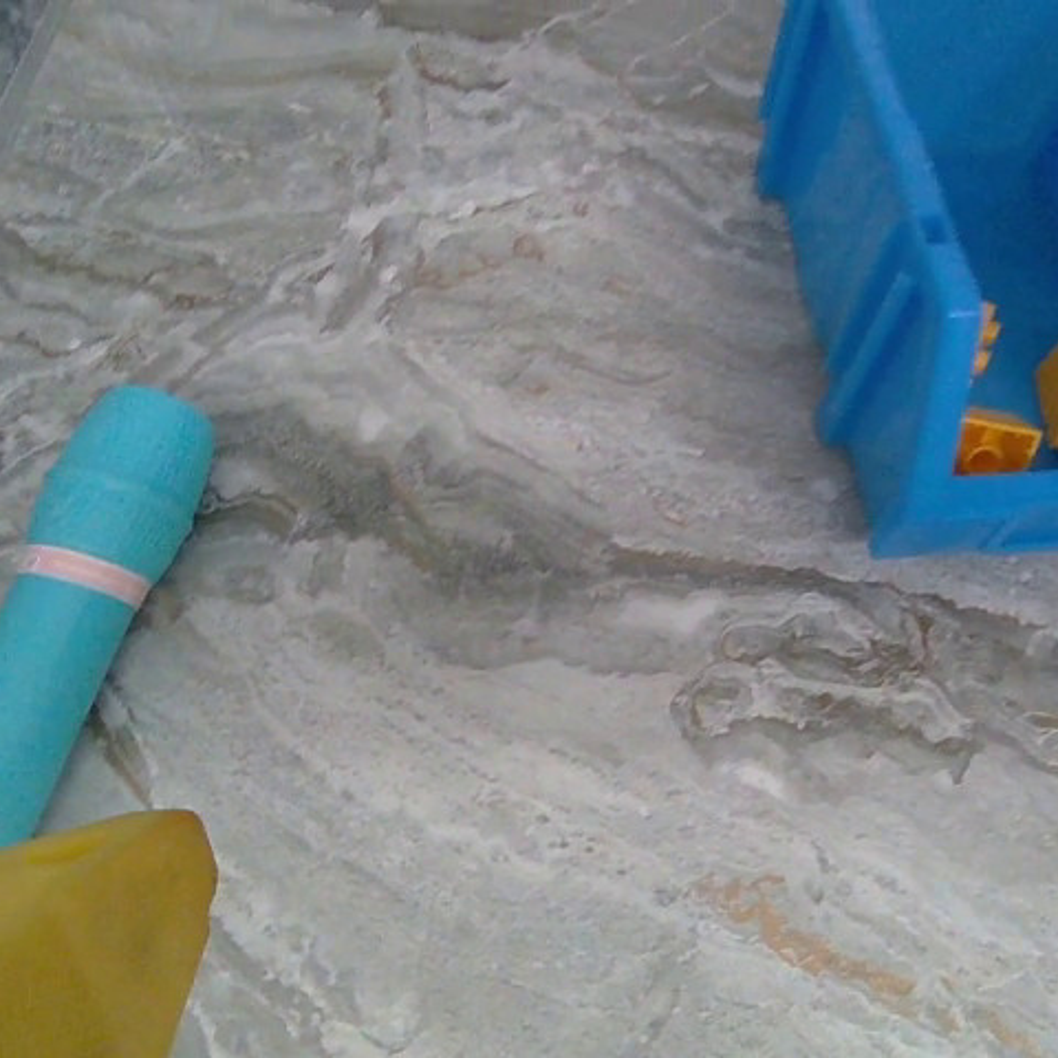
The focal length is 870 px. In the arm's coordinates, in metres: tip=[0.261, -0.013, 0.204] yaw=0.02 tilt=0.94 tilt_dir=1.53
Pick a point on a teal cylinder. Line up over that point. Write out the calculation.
Teal cylinder: pixel (56, 598)
Spot straight below the gripper: (585, 943)
Error right in the picture ~ -0.162 m
Error up in the picture ~ 0.089 m
Picture right, in the arm's axes = (cos(yaw), sin(yaw)) = (cos(0.02), sin(0.02)) = (1.000, 0.020)
Picture up, in the arm's axes = (-sin(yaw), cos(yaw)) = (-0.020, 1.000)
Move = error right * picture right + error up * picture up = -0.162 * (1.000, 0.020) + 0.089 * (-0.020, 1.000) = (-0.164, 0.086) m
New position = tip + move = (0.261, -0.013) + (-0.164, 0.086) = (0.097, 0.073) m
Distance to move = sqrt((-0.164)**2 + 0.086**2) = 0.185 m
Lined up already (within 0.02 m)? 0.185 >= 0.02, so no
